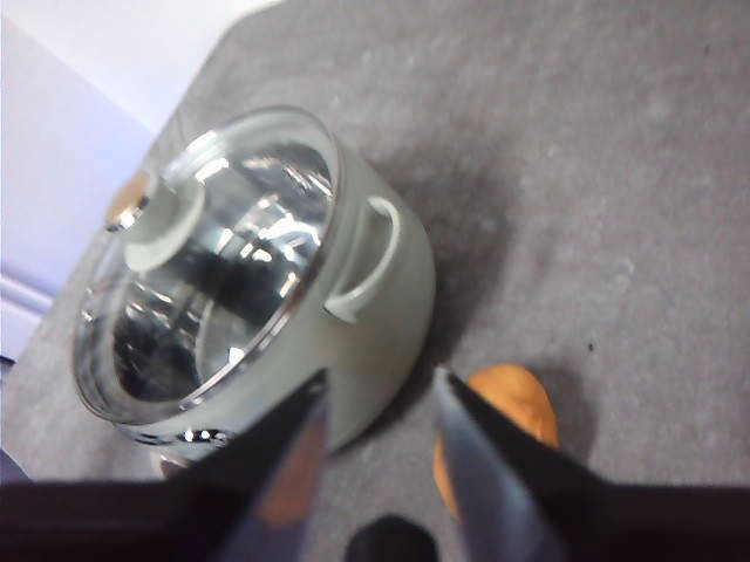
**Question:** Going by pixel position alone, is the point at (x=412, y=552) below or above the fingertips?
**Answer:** below

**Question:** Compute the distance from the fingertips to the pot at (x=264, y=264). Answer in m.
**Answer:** 0.342

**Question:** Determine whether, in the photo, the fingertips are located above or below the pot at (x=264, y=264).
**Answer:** below

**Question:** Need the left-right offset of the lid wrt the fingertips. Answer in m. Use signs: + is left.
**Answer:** +0.151

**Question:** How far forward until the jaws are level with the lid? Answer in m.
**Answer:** 0.312

